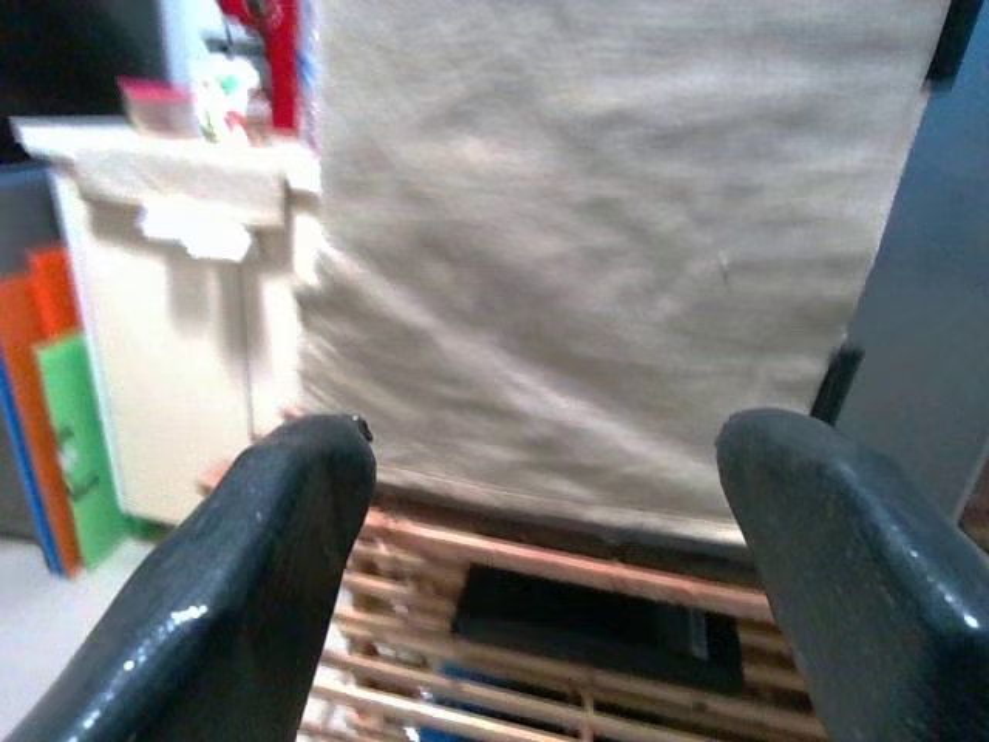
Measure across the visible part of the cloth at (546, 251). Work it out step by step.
Actual span ≈ 26.6 cm
Endpoints: (322, 237), (868, 273)
Span in pixels = sqrt((868 - 322)^2 + (273 - 237)^2) = 547 px
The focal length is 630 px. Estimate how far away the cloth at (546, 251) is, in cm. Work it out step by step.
Depth = focal length * actual span / span in pixels = 630 * 26.6 / 547 = 30.6 cm
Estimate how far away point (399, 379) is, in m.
0.354
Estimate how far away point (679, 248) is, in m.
0.291
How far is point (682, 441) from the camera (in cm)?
33.3
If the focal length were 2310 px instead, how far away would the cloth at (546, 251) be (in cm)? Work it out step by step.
Depth = focal length * actual span / span in pixels = 2310 * 26.6 / 547 = 112.3 cm
